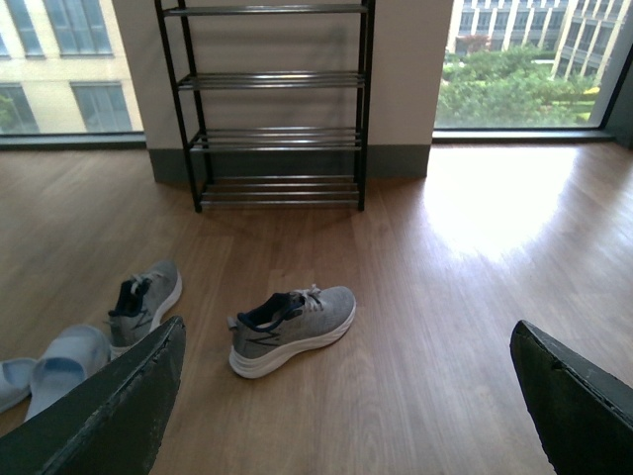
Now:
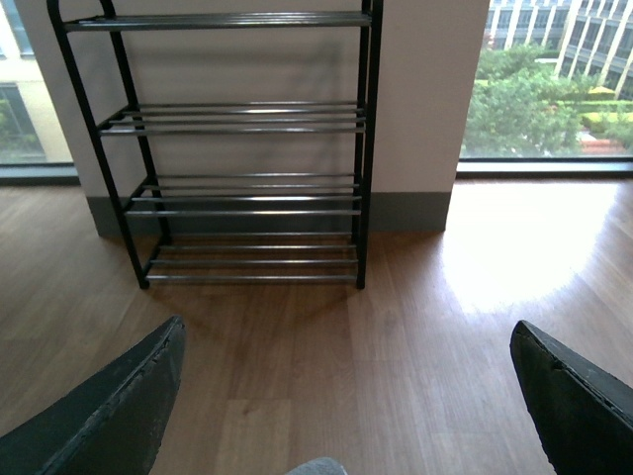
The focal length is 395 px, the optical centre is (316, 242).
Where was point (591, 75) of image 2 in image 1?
[587, 76]
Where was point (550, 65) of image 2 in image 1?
[546, 66]
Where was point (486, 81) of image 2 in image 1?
[483, 82]
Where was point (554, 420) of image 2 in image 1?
on the gripper
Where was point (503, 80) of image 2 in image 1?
[500, 80]
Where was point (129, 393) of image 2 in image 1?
on the gripper
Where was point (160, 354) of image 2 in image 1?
on the gripper
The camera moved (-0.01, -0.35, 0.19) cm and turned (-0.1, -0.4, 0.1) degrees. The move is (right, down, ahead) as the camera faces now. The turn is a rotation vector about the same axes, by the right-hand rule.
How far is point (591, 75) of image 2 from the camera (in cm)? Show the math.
Match in image 1: (587, 76)
Lens distortion: small
Without the rotation = (587, 76) rotated by (0.1, 0.4, -0.1) degrees = (591, 74)
Disparity in y = 74 - 75 = -1 px, too small to triangulate
Depth ~ 125.9 cm
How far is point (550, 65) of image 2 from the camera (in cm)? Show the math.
Match in image 1: (546, 66)
Lens distortion: small
Without the rotation = (546, 66) rotated by (0.1, 0.4, -0.1) degrees = (550, 64)
Disparity in y = 64 - 65 = -1 px, too small to triangulate
Depth ~ 123.4 cm
